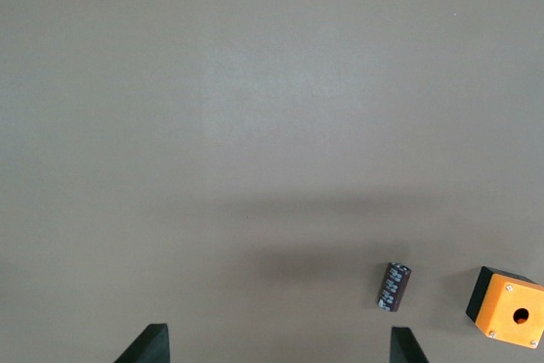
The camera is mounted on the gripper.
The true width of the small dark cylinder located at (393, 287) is 31 millimeters.
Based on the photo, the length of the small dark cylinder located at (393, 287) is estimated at 66 millimeters.
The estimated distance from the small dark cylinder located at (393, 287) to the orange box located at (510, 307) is 148 millimeters.
